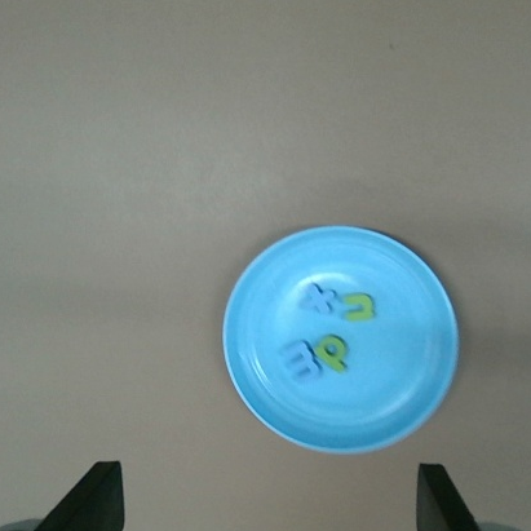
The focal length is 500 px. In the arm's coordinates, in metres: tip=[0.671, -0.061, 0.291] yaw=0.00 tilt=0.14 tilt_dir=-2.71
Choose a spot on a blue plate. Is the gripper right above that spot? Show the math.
Blue plate: at (341, 328)
Going straight down, the gripper lands at: (329, 325)
Gap right in the picture ~ 0.010 m
Gap up in the picture ~ -0.003 m
Picture right, in the arm's axes = (cos(yaw), sin(yaw)) = (cos(0.00), sin(0.00)) = (1.000, 0.000)
Picture up, in the arm's axes = (-sin(yaw), cos(yaw)) = (0.000, 1.000)
Move = gap right * picture right + gap up * picture up = 0.010 * (1.000, 0.000) + (-0.003) * (0.000, 1.000) = (0.010, -0.003) m
New position = tip + move = (0.671, -0.061) + (0.010, -0.003) = (0.681, -0.064) m
Distance to move = sqrt(0.010**2 + (-0.003)**2) = 0.010 m
Lined up (within 0.02 m)? 0.010 < 0.02, so yes
